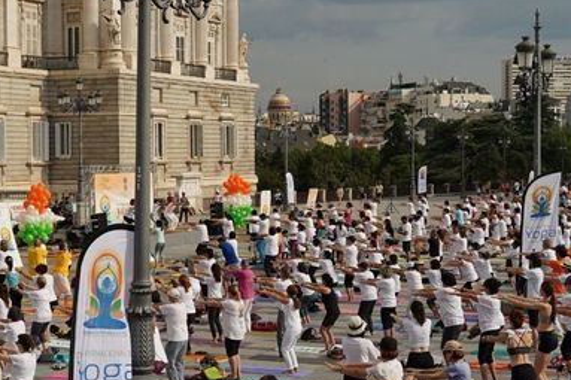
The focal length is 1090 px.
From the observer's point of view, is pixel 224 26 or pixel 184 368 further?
pixel 224 26

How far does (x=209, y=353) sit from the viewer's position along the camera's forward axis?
1919cm

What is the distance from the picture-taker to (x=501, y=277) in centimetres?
2992

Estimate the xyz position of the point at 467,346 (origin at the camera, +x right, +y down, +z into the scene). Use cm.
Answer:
(334, 287, 1987)

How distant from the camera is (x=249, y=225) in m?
36.1

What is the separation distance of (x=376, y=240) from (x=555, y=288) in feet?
38.2

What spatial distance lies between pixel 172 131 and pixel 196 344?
1859 inches

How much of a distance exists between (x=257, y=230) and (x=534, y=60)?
422 inches

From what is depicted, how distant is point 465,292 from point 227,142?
5680 cm

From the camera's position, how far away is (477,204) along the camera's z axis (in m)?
47.9

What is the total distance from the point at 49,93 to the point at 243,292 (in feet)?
147

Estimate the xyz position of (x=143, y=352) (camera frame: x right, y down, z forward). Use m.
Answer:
(-1.32, 1.52, 10.13)

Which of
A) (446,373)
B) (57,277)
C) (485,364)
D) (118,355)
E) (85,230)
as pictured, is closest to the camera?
(118,355)

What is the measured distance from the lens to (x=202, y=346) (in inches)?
791

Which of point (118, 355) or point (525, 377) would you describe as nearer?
point (118, 355)

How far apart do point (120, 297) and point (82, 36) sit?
177ft

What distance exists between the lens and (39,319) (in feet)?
58.3

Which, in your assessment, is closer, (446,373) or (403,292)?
(446,373)

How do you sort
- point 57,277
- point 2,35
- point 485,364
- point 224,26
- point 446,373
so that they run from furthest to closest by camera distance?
point 224,26
point 2,35
point 57,277
point 485,364
point 446,373

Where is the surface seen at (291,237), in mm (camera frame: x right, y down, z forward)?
(174, 1389, 31607)

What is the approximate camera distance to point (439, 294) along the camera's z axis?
54.4 feet

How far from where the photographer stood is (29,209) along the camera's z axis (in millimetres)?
32706

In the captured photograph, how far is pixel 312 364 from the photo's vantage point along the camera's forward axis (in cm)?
1819
